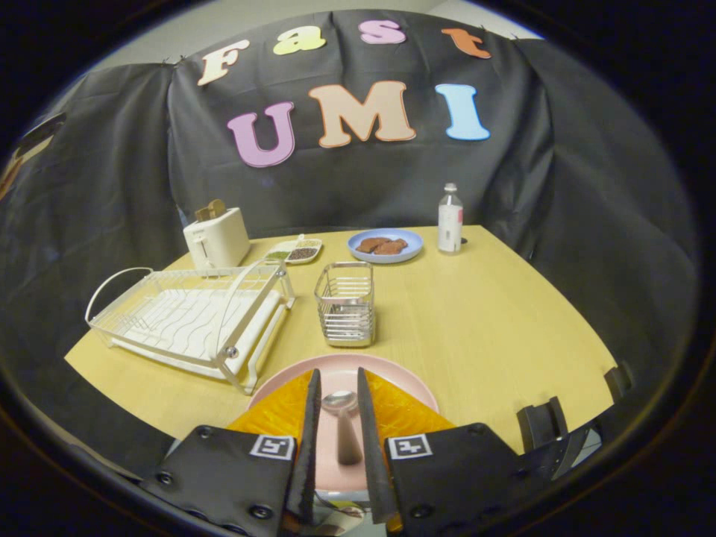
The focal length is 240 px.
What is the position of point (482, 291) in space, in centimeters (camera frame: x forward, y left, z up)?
(44.0, -24.7, -4.9)

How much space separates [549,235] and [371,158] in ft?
2.521

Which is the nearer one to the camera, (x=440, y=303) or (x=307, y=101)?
(x=440, y=303)

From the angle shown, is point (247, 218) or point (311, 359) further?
point (247, 218)

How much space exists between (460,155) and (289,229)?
0.726 meters

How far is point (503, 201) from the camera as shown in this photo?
74.7cm

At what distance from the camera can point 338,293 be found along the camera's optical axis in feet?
1.486

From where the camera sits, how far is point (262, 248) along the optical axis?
0.758 metres

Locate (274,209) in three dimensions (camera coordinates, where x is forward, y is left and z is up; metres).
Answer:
(0.896, 0.323, 0.267)

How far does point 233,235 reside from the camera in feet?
2.052

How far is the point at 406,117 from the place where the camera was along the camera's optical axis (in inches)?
26.92

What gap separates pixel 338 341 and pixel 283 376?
0.107 m

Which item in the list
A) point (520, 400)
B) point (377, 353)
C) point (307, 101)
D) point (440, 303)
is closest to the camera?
point (520, 400)

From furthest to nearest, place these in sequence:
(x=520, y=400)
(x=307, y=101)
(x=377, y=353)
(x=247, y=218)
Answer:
(x=247, y=218) > (x=307, y=101) > (x=377, y=353) > (x=520, y=400)

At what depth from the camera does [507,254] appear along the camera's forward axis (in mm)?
566

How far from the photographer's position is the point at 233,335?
0.263 metres

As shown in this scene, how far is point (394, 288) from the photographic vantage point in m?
0.487

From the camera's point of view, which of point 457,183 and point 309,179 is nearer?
point 457,183

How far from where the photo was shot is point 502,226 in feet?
2.587

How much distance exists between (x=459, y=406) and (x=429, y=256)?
0.426 m

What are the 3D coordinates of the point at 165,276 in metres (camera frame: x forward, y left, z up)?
(0.488, 0.496, -0.017)

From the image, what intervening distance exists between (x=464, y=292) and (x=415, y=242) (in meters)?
0.239

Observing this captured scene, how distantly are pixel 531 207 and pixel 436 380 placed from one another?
0.815 meters
